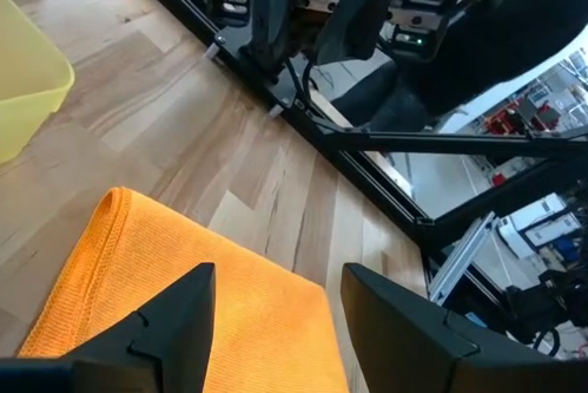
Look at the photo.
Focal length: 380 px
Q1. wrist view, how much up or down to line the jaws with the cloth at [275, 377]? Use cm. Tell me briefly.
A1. Around 14.5 cm down, I think.

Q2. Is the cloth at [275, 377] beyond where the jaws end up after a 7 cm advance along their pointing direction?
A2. Yes

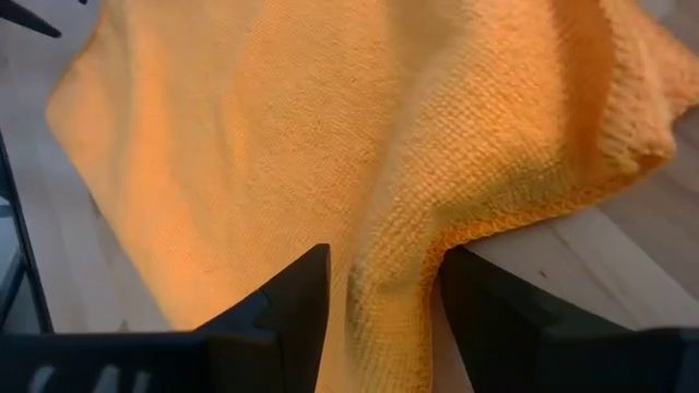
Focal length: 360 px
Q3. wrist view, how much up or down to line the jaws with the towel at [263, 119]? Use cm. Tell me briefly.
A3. Around 3.4 cm up, I think.

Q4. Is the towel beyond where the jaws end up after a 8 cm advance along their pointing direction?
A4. No

